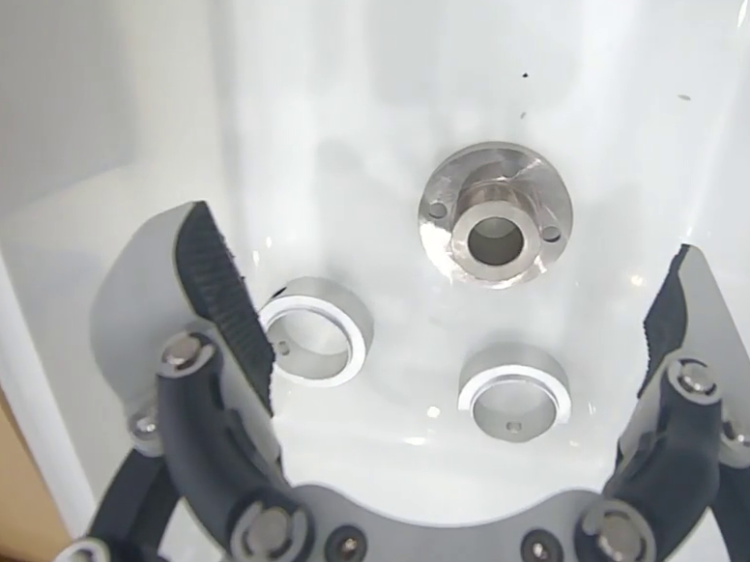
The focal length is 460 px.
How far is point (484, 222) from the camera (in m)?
0.16
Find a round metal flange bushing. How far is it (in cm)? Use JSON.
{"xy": [494, 205], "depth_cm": 14.8}
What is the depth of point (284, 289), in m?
0.19
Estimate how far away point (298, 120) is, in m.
0.17
